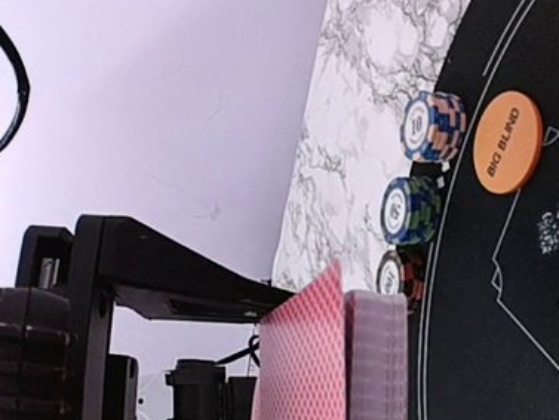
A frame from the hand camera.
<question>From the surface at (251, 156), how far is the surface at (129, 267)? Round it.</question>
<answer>It comes to 0.54 metres.</answer>
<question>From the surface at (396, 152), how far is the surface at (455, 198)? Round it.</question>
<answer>It comes to 0.09 metres.</answer>
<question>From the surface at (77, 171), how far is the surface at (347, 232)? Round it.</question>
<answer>It comes to 0.41 metres.</answer>
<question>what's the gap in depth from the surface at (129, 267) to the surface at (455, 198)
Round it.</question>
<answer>Around 0.12 metres deeper.</answer>
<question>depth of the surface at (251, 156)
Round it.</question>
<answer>I'd say 0.68 metres.</answer>
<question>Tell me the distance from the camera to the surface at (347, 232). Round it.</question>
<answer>The surface at (347, 232) sits about 0.43 metres away.</answer>
